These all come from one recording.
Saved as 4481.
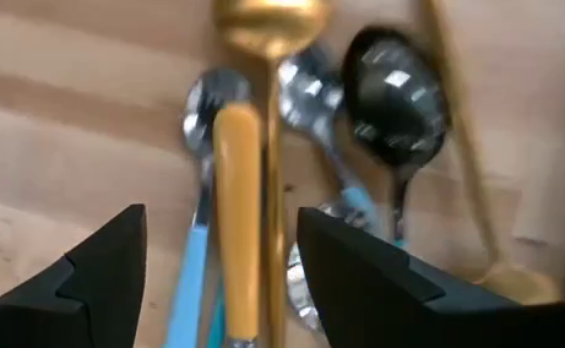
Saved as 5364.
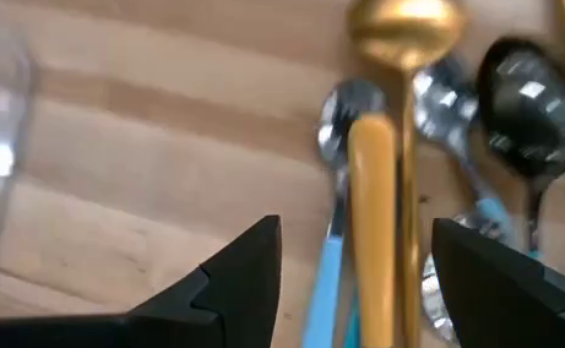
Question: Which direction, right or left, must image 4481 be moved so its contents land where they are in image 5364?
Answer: right

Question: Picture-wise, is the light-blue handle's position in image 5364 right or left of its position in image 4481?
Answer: right

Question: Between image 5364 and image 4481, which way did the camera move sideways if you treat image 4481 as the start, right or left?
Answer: left

